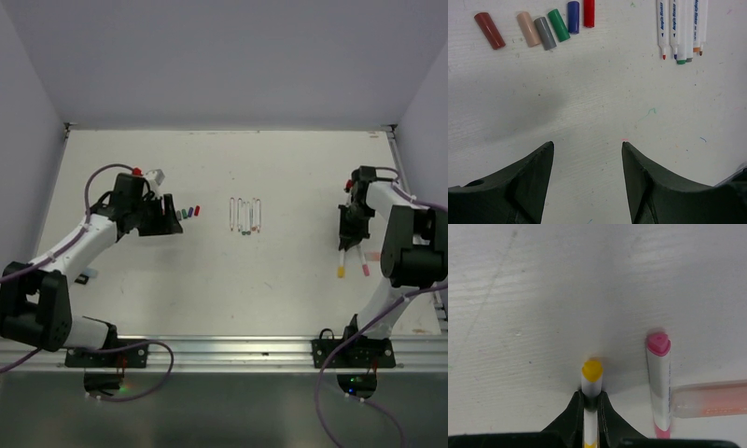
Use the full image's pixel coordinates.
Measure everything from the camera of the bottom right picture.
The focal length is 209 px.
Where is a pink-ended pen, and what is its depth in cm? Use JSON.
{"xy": [659, 382], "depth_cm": 13.1}
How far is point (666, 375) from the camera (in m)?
0.12
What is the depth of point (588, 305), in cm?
10.4
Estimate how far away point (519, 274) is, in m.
0.09
